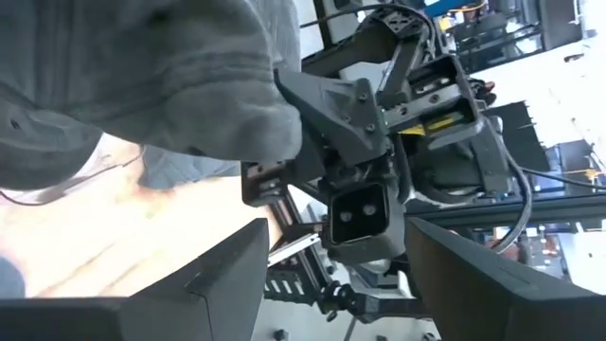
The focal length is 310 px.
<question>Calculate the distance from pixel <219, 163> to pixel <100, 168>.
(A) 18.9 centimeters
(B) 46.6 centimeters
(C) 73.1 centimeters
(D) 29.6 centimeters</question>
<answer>A</answer>
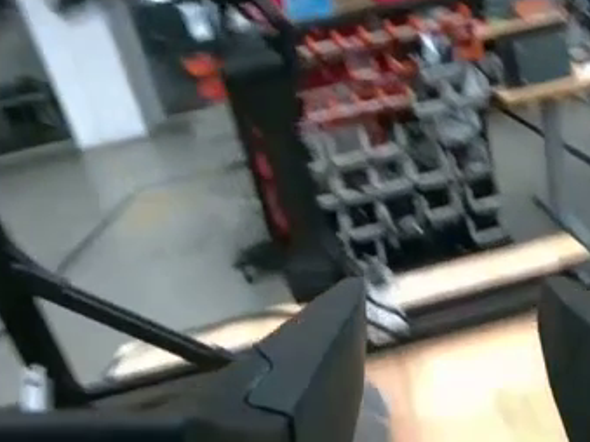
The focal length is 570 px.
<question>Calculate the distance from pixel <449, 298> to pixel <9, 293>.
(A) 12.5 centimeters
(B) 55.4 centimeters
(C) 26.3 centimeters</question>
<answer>B</answer>
